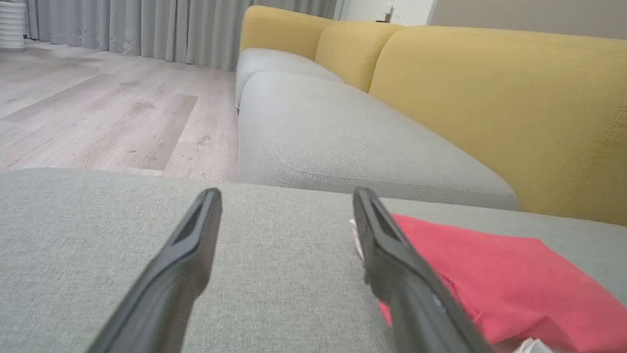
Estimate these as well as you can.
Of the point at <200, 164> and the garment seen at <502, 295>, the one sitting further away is the point at <200, 164>.
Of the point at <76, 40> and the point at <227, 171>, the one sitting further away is the point at <76, 40>.
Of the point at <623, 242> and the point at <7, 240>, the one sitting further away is the point at <623, 242>.
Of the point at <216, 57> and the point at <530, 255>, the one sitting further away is the point at <216, 57>.
